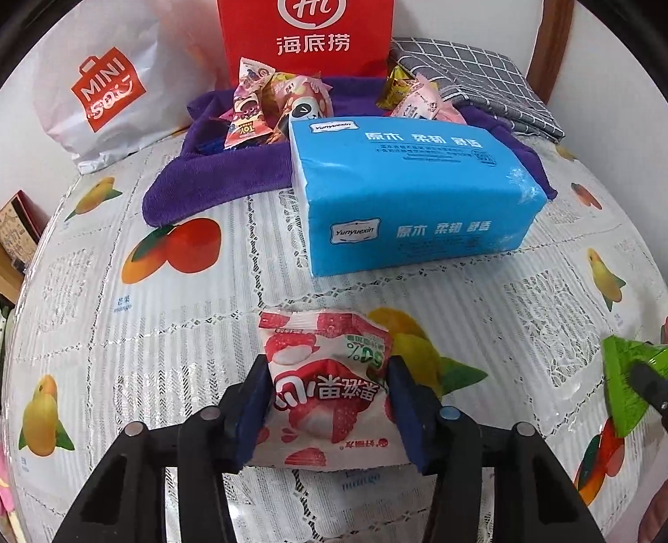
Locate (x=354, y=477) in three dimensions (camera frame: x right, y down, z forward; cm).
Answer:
(0.9, 8.7, 9.0)

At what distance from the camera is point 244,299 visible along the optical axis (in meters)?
0.143

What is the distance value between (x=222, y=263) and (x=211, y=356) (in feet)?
0.197

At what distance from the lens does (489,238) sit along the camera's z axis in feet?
0.496

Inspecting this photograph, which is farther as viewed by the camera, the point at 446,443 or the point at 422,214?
the point at 422,214

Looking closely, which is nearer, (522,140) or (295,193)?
(295,193)

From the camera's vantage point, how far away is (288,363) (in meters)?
0.100

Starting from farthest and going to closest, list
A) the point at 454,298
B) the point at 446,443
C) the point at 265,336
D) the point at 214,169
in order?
the point at 214,169, the point at 454,298, the point at 265,336, the point at 446,443

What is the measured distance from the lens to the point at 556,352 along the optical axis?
0.122 meters

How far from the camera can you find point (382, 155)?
12.4 cm

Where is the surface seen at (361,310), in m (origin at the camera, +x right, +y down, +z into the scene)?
(0.015, 0.021, 0.140)

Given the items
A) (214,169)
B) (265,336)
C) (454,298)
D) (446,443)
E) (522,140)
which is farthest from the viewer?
(522,140)

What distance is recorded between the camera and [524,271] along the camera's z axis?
15.9cm

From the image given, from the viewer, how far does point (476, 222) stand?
0.138m

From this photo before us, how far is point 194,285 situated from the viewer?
147mm

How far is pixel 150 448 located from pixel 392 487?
0.318 ft

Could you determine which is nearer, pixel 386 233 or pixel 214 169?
pixel 386 233

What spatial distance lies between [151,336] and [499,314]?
0.675 feet

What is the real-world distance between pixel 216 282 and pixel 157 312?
0.137 ft

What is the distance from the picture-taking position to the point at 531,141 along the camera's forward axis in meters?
0.320

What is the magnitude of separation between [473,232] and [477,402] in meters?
0.095

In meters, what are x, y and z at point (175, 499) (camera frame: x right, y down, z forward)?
(-0.075, 0.105, 0.075)

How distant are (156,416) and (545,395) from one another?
0.213 metres
